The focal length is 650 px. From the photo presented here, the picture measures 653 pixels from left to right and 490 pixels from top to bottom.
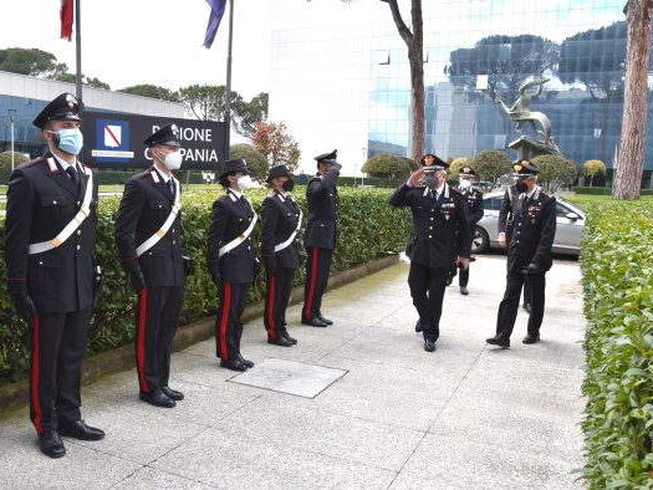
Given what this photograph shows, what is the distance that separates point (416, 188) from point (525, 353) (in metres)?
2.03

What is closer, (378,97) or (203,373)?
(203,373)

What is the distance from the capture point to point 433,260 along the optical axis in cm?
673

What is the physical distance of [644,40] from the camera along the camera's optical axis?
14962mm

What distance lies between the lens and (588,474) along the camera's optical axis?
2313 millimetres

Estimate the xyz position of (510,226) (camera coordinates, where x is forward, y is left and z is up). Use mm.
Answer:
(7490, -2078, 204)

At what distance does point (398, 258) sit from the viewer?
1356 centimetres

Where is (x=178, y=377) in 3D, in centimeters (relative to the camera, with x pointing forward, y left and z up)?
(539, 123, -110)

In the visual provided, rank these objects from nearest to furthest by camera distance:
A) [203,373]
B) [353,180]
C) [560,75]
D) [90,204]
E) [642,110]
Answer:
[90,204]
[203,373]
[642,110]
[353,180]
[560,75]

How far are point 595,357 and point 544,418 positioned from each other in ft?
6.05

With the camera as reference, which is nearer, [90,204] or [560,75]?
[90,204]

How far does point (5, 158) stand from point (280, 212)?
42.1m

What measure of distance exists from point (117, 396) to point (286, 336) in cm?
216

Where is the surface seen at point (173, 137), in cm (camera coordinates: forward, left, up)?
(472, 112, 78)

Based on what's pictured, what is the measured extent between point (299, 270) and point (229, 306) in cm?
323

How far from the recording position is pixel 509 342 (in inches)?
274

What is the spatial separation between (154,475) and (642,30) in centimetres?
1504

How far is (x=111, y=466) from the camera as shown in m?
3.69

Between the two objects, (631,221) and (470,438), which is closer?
(470,438)

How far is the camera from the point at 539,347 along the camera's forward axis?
23.1 feet

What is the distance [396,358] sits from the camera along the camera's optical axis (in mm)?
6318

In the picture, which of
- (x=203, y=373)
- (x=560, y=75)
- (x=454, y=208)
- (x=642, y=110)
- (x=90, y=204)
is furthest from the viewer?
(x=560, y=75)

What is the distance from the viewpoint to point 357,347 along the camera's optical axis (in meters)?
6.69
